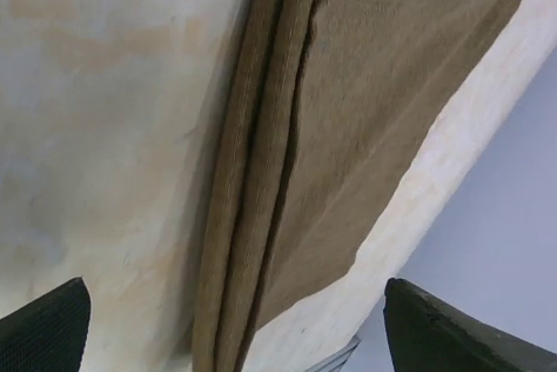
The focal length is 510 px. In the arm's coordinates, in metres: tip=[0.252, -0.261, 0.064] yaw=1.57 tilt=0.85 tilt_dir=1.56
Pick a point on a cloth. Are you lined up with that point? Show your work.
Cloth: pixel (378, 17)
Going straight down, the gripper lands at: (126, 208)
Gap right in the image ≈ 0.130 m
Gap up in the image ≈ 0.020 m
Image right, in the arm's axes = (cos(yaw), sin(yaw)) = (cos(1.57), sin(1.57)) = (0.001, 1.000)
Image up, in the arm's axes = (-sin(yaw), cos(yaw)) = (-1.000, 0.001)
Move = gap right × image right + gap up × image up = 0.130 × (0.001, 1.000) + 0.020 × (-1.000, 0.001) = (-0.020, 0.130) m
Goal = tip + move = (0.252, -0.261) + (-0.020, 0.130) = (0.232, -0.131) m
Length of the move = √((-0.020)² + 0.130²) = 0.132 m
Lined up (within 0.02 m)? 0.132 ≥ 0.02, so no
